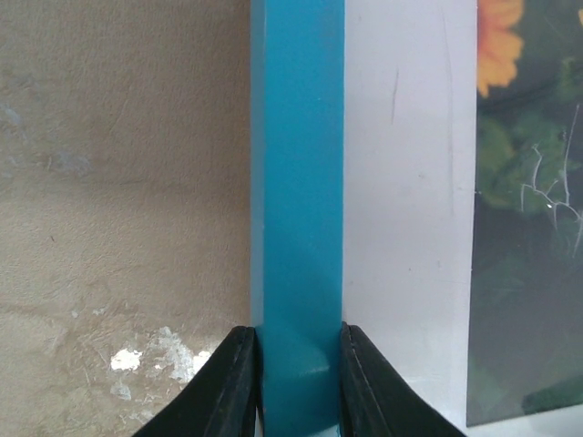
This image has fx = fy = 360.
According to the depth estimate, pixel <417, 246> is 0.164 m from the camera.
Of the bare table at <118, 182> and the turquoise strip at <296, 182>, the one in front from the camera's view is the turquoise strip.
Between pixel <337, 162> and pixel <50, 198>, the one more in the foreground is pixel <337, 162>.
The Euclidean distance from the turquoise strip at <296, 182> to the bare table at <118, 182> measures 0.100 m.
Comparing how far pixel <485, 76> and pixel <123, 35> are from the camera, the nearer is pixel <123, 35>.
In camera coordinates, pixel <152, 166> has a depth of 0.147 m.
